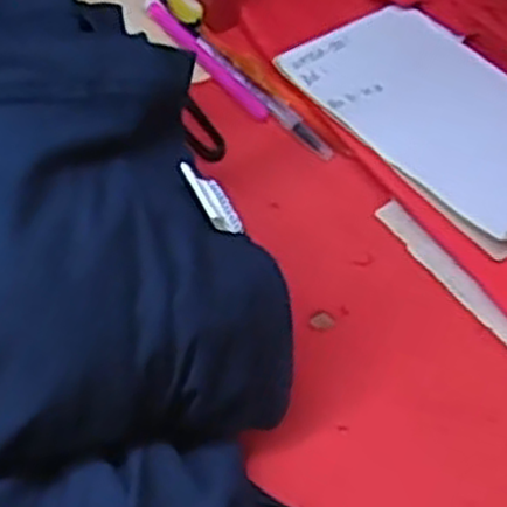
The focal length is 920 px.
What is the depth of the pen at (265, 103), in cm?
59.9
